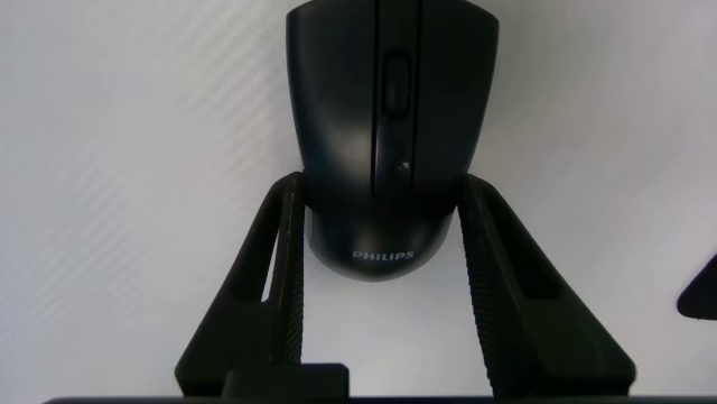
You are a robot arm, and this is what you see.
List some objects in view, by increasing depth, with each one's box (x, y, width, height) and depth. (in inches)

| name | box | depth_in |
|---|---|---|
| black plastic object | [458, 175, 177, 222] | 2.8 |
| black plastic object | [175, 173, 130, 223] | 2.9 |
| black plastic object | [678, 255, 39, 65] | 7.5 |

